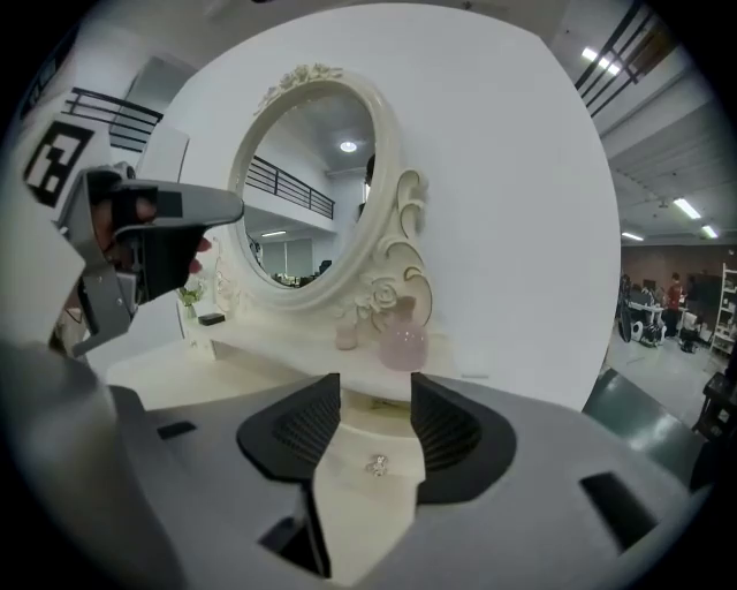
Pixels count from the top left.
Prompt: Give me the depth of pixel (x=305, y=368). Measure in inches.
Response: 9 in.

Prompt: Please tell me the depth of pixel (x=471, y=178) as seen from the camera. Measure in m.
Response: 0.26 m.

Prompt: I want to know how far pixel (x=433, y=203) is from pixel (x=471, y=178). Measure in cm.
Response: 9 cm.

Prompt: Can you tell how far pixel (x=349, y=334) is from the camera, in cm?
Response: 30 cm.

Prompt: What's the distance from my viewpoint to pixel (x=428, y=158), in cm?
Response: 27 cm.

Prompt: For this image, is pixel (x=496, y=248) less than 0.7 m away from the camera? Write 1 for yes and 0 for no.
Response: 1

